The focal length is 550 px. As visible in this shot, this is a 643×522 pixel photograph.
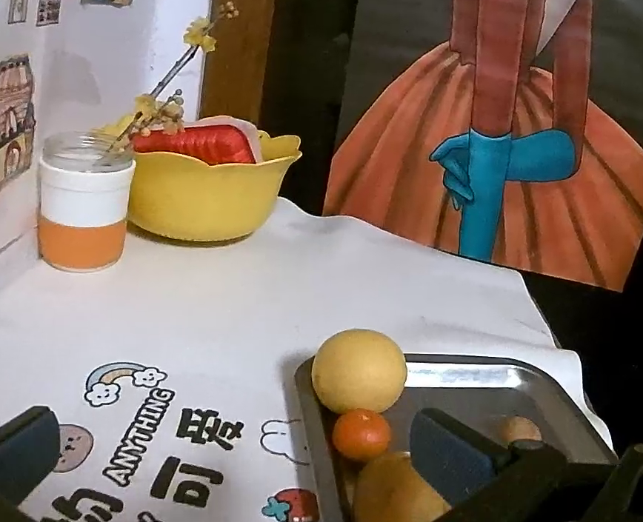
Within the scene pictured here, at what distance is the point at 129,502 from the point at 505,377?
29.0 centimetres

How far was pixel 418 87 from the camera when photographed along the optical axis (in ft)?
2.821

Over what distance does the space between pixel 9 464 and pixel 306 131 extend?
84.7cm

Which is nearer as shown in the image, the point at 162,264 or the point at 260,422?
the point at 260,422

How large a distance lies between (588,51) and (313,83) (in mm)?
480

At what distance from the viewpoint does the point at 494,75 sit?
0.841 metres

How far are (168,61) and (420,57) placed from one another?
0.408 meters

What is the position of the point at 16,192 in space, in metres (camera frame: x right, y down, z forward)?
(-0.245, -0.058, 0.394)

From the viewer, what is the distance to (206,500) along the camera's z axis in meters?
0.255

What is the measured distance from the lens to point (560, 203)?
90.8 cm

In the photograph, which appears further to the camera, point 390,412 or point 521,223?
point 521,223

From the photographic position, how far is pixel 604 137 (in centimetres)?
85.9

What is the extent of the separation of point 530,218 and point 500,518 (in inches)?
36.31

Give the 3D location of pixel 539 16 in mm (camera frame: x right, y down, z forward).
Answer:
(374, -400, 798)

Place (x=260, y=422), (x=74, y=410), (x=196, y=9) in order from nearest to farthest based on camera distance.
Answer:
(x=74, y=410) → (x=260, y=422) → (x=196, y=9)

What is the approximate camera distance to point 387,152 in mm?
906

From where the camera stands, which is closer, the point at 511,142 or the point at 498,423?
the point at 498,423

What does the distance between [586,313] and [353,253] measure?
2.017 feet

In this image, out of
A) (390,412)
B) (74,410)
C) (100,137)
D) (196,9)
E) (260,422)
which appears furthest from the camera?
(196,9)

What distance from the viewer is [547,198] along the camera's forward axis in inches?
35.72

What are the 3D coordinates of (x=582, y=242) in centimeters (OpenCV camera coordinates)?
(48.3, -3.6, 92.9)

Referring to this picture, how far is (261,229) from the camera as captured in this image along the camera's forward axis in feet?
2.051

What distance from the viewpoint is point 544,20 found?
799 millimetres
